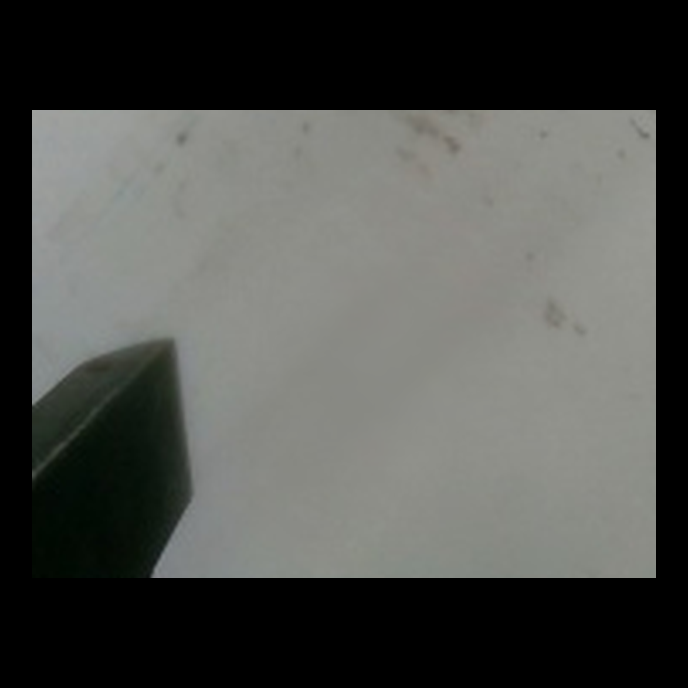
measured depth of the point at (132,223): 25.5 centimeters.
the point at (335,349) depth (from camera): 24.9 centimeters.
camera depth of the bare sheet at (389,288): 24.5 centimeters.
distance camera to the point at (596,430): 24.1 centimeters.
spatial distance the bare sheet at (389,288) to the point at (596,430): 8.4 centimeters.
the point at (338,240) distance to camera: 24.6 centimeters.
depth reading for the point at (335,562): 25.6 centimeters.
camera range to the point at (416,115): 24.0 centimeters.
